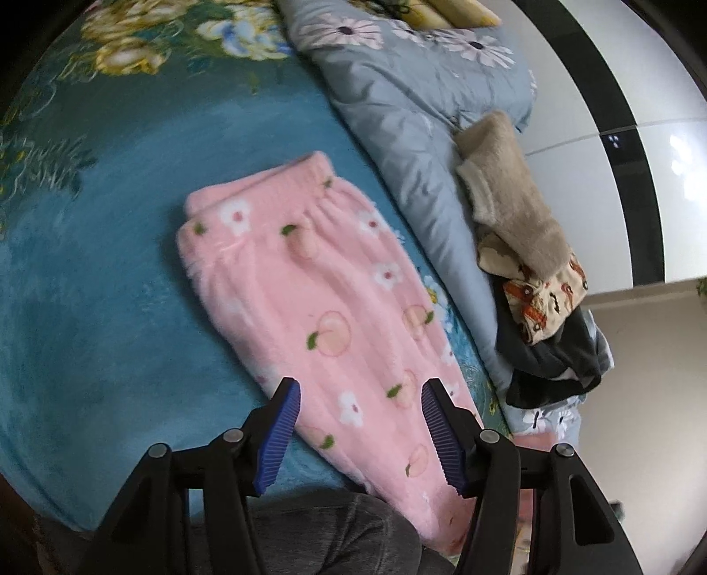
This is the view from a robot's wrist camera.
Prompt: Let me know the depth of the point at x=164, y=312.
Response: Roughly 0.167 meters from the viewpoint.

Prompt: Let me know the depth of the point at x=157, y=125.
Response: Roughly 0.168 meters from the viewpoint.

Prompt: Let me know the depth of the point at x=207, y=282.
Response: Roughly 0.159 meters from the viewpoint.

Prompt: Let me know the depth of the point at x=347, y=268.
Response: Roughly 0.257 meters from the viewpoint.

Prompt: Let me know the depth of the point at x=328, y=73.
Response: Roughly 0.285 meters from the viewpoint.

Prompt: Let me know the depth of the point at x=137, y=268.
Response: Roughly 0.159 meters from the viewpoint.

